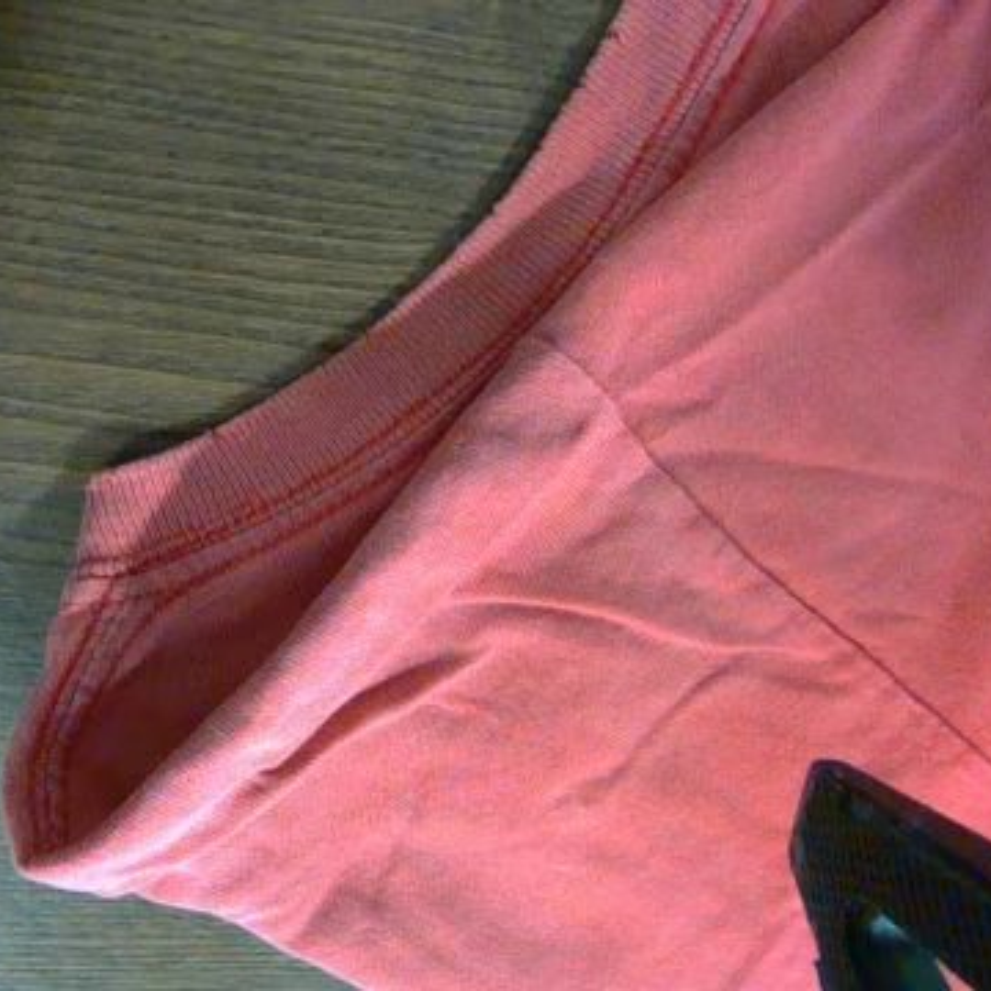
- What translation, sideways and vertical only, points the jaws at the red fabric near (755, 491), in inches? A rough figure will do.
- 3 inches right and 0 inches up
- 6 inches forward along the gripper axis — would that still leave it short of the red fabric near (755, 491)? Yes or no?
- no
